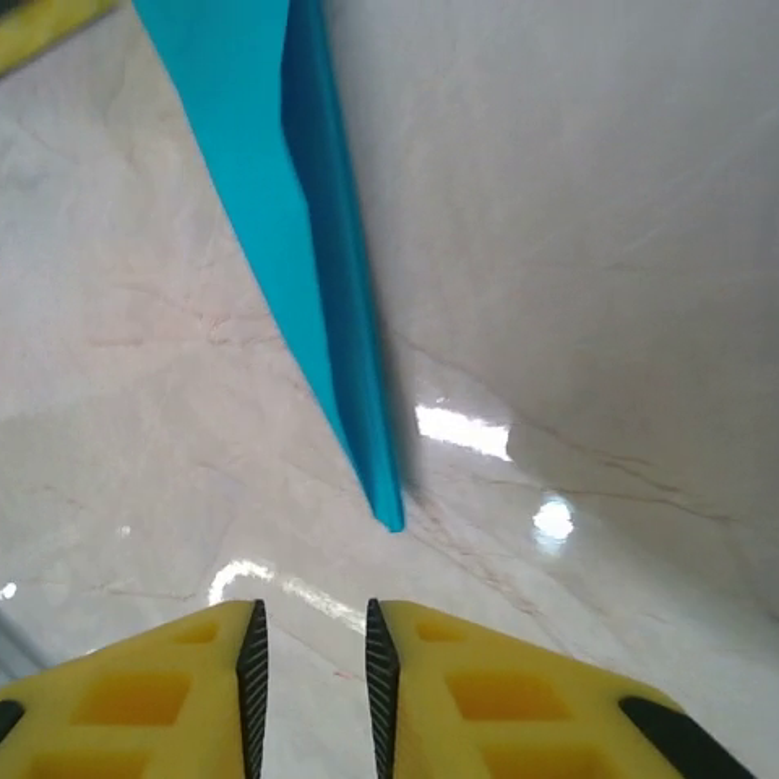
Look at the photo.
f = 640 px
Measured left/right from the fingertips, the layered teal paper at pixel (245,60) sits 13 mm left.
